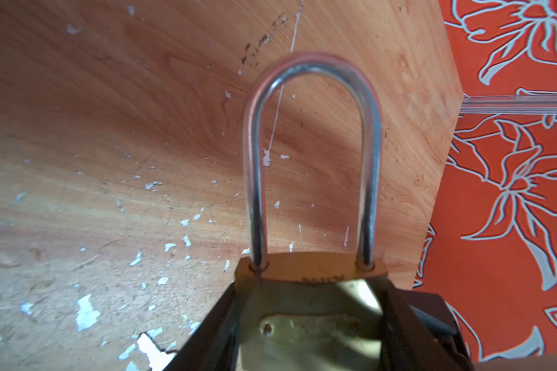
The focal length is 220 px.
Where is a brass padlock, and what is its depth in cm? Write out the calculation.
Pixel: (308, 302)
Edge pixels: (247, 211), (375, 211)
Size in pixels = 375 − 247 = 128 px
Physical size ≈ 4.5 cm
Depth = focal length × physical size / size in pixels = 220 × 4.5 / 128 = 7.7 cm
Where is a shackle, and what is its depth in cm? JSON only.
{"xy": [326, 64], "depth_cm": 6.7}
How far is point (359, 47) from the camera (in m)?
0.26
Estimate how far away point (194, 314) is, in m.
0.17
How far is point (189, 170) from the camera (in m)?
0.15
